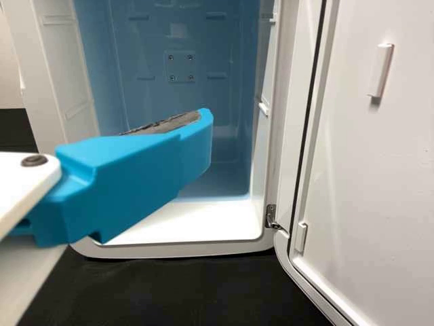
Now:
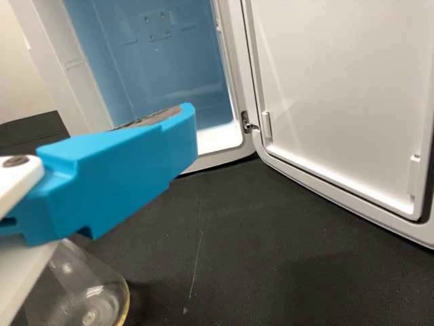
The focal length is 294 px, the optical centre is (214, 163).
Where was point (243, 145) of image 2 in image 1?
[261, 239]
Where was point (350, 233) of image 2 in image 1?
out of view
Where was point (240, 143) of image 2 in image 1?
[257, 236]
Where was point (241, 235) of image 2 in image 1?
out of view
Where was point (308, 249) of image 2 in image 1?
out of view
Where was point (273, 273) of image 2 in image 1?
out of view
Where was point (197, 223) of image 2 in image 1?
out of view
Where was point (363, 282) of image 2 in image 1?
out of view
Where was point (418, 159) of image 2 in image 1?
out of view
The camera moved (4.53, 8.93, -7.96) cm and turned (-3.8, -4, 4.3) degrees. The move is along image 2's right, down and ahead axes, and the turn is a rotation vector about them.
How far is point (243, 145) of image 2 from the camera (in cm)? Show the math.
In image 1: (261, 239)
Lens distortion: small
Without the rotation = (261, 239) rotated by (3.8, 4, -4.3) degrees = (286, 215)
Shift in y = 215 - 145 = 70 px
Pixels from centre = 215 - 163 = 52 px
Depth = (focal length · move down - pixels from centre · move ahead) / shift = (294 · 8.93 - 52 · (-7.96)) / 70 = (2625.42 - (-413.92)) / 70 = 3039.34 / 70 = 43.4 cm
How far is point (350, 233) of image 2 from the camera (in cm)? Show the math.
In image 1: out of view, so can't triangulate
Estimated depth ≈ 27.9 cm
